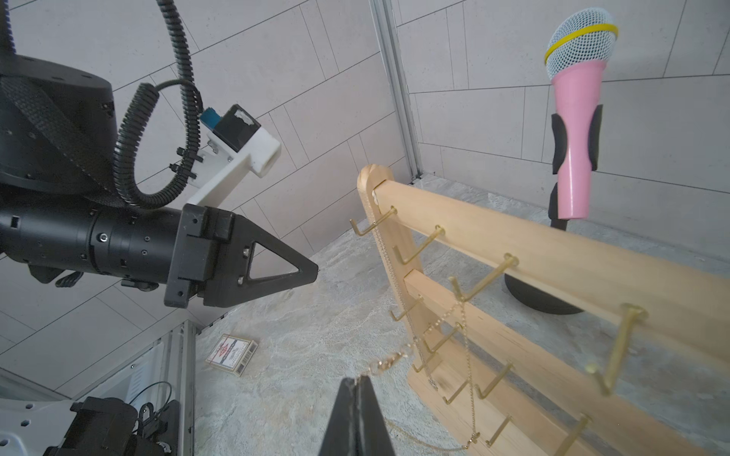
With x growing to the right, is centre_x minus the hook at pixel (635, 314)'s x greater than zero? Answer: no
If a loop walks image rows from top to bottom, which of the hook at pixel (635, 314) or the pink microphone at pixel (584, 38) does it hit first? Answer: the pink microphone
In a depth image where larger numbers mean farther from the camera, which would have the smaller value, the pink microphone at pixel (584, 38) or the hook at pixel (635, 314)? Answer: the hook
